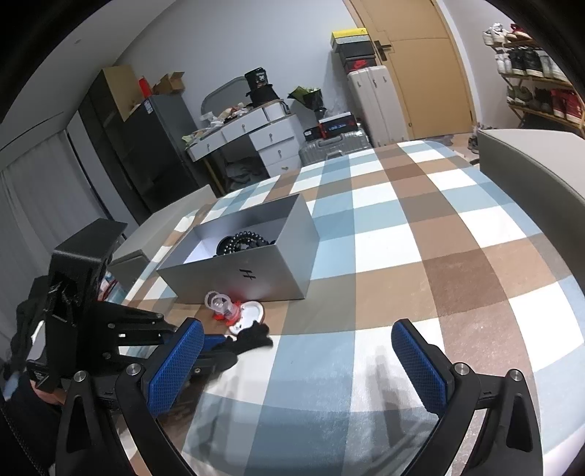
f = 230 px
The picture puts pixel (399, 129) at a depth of 132.7 cm.
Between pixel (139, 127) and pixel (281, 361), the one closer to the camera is pixel (281, 361).
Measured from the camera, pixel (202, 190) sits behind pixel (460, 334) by 57.0 cm.
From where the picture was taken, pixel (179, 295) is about 26.7 cm away.
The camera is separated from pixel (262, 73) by 128.7 cm.
